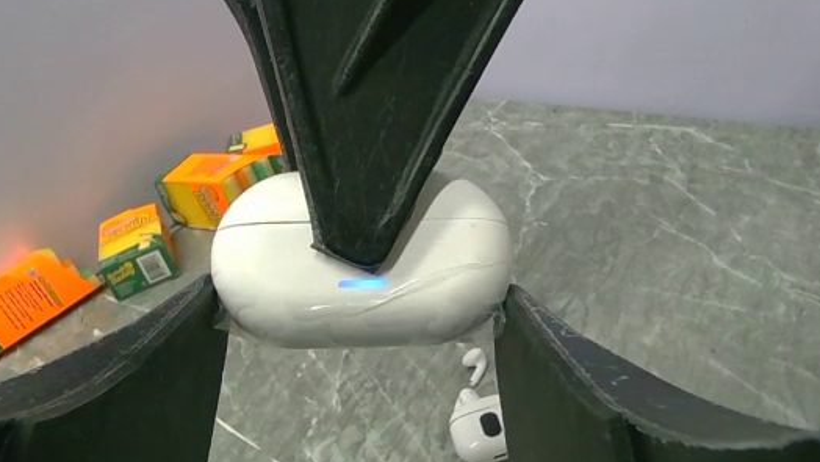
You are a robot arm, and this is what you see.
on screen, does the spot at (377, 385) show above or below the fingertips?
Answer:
Below.
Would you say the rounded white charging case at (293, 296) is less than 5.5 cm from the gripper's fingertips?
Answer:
Yes.
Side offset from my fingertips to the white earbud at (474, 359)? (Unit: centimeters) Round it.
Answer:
7 cm right.
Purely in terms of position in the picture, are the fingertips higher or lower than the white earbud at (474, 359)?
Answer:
Higher.
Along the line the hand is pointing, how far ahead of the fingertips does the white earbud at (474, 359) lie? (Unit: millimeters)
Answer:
140 mm.
